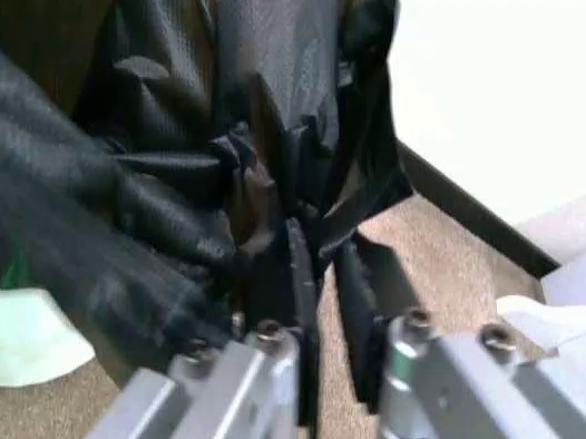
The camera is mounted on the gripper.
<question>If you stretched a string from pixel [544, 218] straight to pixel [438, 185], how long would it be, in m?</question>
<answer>I get 0.213 m.</answer>
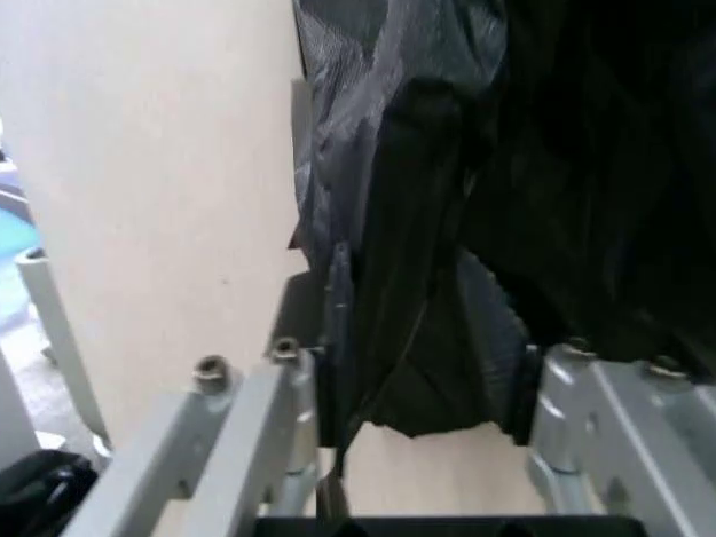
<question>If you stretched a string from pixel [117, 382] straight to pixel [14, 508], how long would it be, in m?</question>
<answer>I get 0.540 m.</answer>
